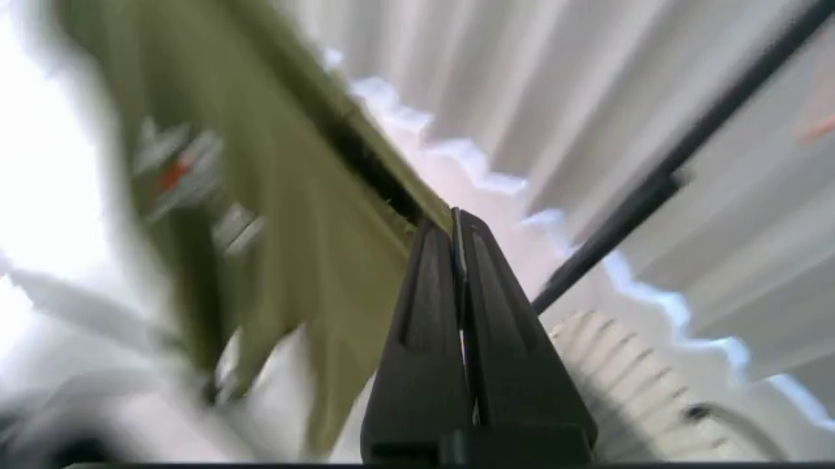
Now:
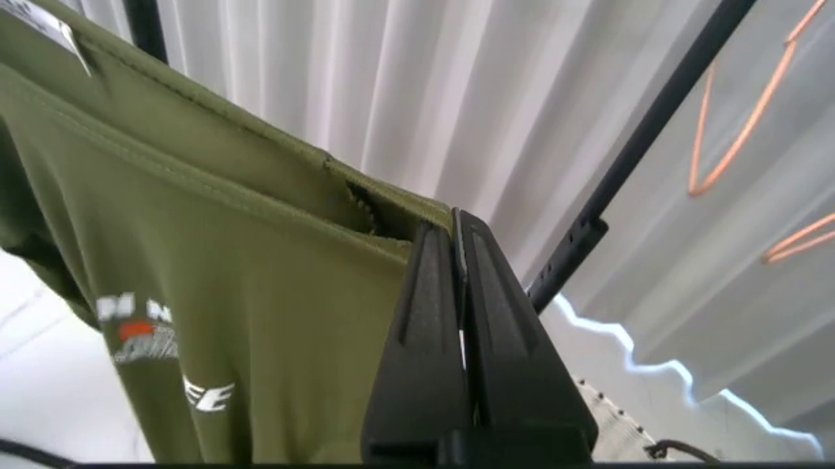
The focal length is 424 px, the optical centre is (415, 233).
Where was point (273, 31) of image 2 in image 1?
out of view
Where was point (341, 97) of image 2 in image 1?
[418, 26]
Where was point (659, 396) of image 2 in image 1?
[706, 371]
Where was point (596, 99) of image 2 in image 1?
[698, 47]
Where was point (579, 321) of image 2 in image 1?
[631, 286]
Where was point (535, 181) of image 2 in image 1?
[612, 133]
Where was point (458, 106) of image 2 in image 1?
[541, 44]
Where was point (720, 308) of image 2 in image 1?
[796, 291]
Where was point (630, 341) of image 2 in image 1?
[685, 314]
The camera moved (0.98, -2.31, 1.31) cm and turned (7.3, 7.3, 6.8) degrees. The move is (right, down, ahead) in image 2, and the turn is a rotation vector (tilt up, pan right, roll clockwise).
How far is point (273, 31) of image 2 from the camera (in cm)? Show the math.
In image 1: out of view, so can't triangulate
Depth ≈ 129.4 cm
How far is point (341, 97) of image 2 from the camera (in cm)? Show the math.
In image 1: (418, 26)
Lens distortion: small
Corrected for the turn = (418, 26) rotated by (-7.3, -7.3, -6.8) degrees = (345, 92)
Parallax in y = 92 - 97 = -5 px, too small to triangulate
Depth ≈ 133.1 cm
